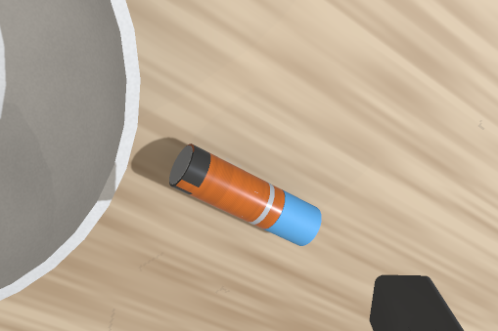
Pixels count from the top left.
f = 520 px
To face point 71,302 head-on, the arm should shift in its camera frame down.
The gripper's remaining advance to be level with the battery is 2.7 in.
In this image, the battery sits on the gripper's right.
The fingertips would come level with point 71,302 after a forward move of 2.9 in.
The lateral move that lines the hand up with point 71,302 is 1.7 in to the left.
